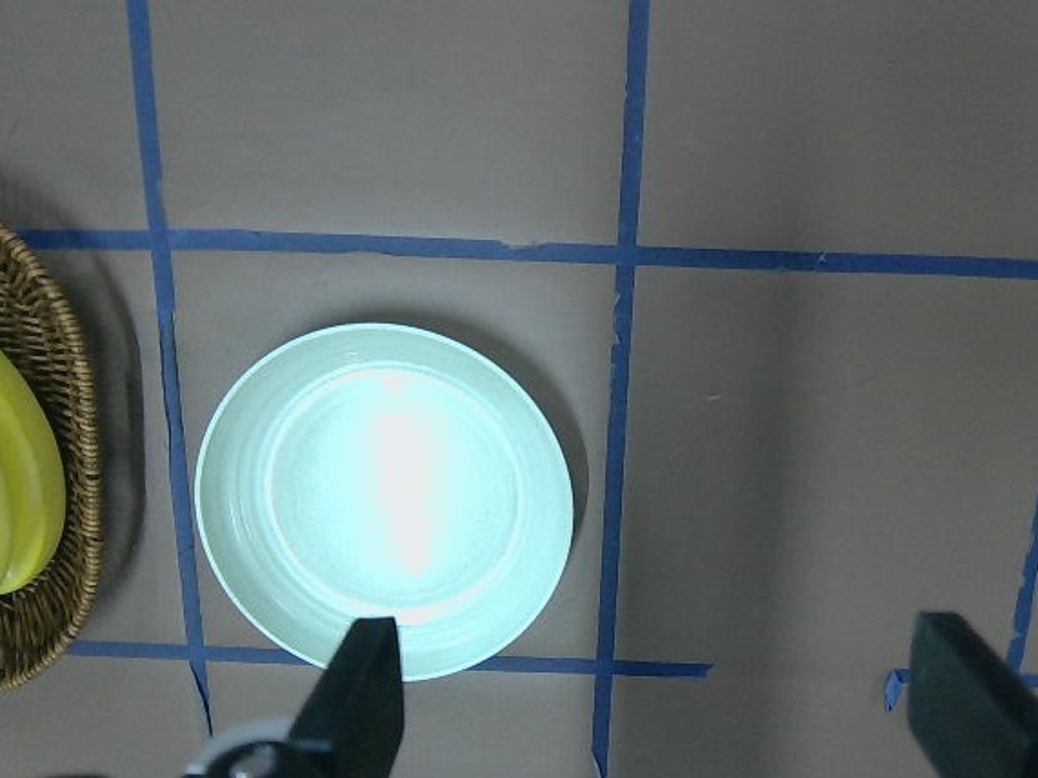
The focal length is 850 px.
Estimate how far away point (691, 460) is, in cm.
46.4
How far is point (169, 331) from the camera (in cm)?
44.5
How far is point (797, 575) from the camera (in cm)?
48.2
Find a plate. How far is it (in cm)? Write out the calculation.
Pixel: (382, 477)
Opposite edges: (199, 468), (572, 529)
Size in pixels = √((572 - 199)² + (529 - 468)²) = 378 px
Physical size ≈ 19.6 cm
Distance from the camera = focal length · physical size / size in pixels = 850 · 19.6 / 378 = 44.1 cm
